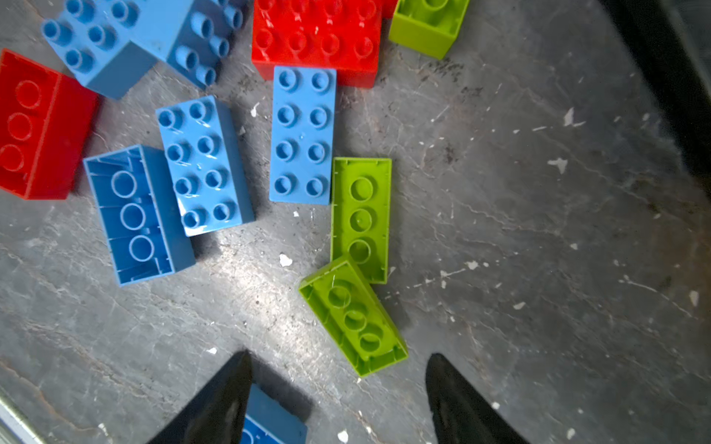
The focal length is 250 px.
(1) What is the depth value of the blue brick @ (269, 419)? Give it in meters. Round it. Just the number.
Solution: 0.14
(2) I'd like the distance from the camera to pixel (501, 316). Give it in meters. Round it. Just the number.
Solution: 0.15
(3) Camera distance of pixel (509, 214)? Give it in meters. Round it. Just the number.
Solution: 0.15
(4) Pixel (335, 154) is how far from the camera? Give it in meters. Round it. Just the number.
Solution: 0.15
